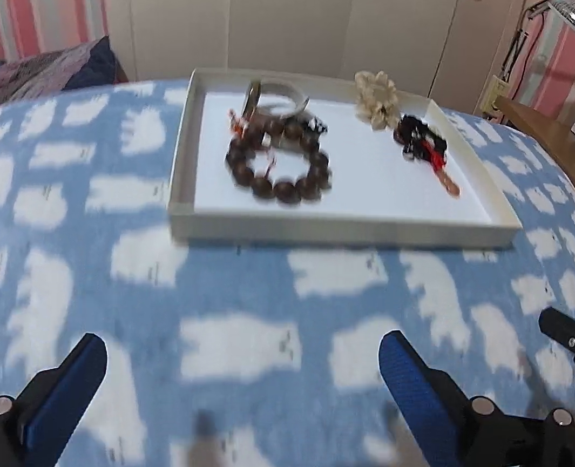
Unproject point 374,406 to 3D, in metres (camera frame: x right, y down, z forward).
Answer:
(0.058, 0.107, 0.184)

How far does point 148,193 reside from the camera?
262 mm

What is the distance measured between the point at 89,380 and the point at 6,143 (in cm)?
35.7

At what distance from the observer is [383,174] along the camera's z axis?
33.5 centimetres

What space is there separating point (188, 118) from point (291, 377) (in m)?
0.254

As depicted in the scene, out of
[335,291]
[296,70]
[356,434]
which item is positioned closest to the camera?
[356,434]

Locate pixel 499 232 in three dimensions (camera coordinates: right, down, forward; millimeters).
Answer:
(207, -2, 276)

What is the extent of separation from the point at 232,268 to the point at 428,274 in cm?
16.1

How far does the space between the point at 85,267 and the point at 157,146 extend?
0.149m

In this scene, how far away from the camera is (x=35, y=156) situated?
266 millimetres

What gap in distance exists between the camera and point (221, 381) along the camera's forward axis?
180mm

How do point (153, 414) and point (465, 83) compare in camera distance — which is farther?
point (465, 83)

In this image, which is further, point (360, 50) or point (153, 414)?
point (360, 50)

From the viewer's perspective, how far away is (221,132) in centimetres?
33.2

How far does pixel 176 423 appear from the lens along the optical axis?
0.158 m

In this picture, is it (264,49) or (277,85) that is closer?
(277,85)

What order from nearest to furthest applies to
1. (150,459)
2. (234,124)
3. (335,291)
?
1. (150,459)
2. (335,291)
3. (234,124)

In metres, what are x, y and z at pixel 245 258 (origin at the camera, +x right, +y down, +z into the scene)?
(-0.030, 0.018, 0.240)

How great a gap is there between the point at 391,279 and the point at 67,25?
181.6 cm

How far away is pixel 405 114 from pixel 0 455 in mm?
511

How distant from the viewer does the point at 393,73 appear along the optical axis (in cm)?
113.3

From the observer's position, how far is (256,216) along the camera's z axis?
0.223m

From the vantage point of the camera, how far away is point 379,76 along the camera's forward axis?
395 mm
